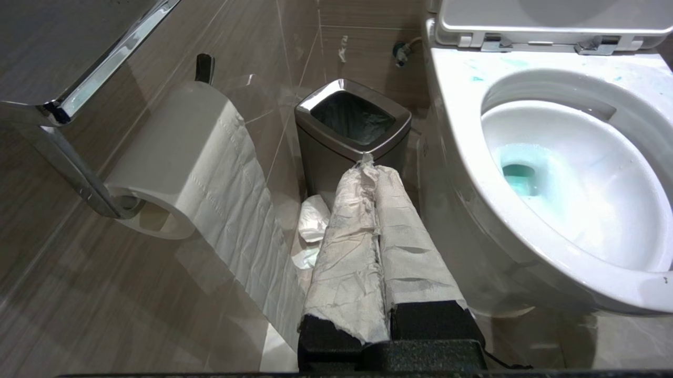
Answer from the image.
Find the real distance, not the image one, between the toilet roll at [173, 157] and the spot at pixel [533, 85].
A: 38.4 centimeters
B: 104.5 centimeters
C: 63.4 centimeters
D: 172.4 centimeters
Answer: C
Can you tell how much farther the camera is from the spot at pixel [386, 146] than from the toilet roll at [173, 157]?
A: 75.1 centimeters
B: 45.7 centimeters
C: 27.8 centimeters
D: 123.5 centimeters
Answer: B
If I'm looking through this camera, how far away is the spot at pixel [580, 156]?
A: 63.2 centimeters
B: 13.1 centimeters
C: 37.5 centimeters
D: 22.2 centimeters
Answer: A
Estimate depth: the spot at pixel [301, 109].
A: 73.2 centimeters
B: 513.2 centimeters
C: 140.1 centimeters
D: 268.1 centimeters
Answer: A
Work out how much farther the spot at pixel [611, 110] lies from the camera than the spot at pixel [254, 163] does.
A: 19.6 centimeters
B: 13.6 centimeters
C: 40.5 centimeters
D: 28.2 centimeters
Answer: D
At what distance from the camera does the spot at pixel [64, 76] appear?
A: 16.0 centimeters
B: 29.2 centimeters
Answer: A
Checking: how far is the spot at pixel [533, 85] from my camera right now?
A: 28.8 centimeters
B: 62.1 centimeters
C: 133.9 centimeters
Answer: B
